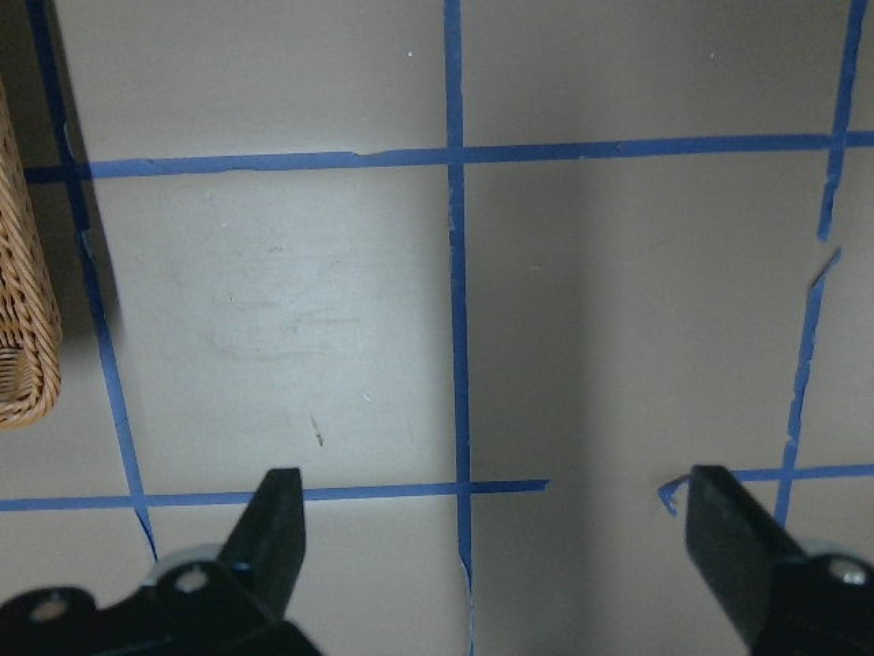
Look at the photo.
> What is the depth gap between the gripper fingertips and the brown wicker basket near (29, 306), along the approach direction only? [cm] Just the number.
20.0
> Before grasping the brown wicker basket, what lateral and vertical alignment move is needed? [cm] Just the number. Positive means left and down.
[+25.2, -0.7]
